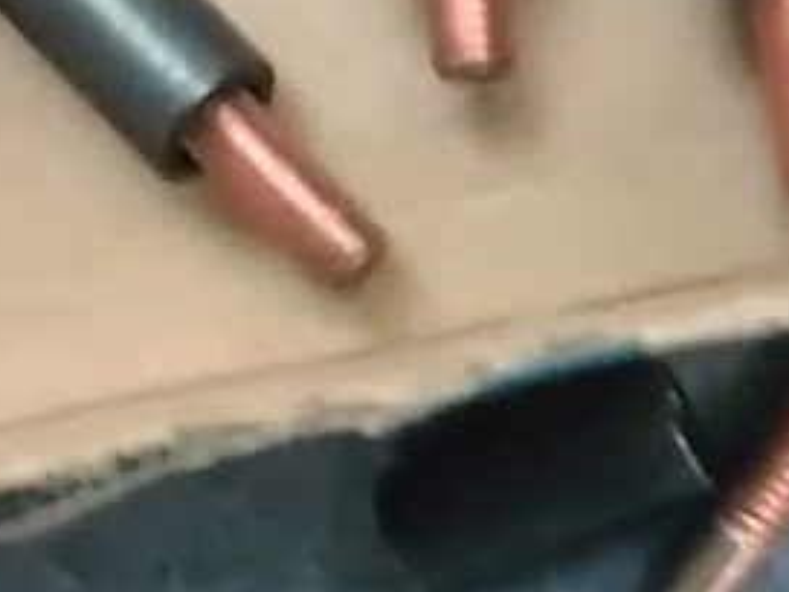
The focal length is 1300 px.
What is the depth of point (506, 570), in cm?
14.1
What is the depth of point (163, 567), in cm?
16.6
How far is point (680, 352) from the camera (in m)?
0.146
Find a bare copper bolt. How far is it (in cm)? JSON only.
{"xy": [709, 584], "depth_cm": 14.0}
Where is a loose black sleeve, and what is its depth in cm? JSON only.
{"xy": [535, 474], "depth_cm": 13.7}
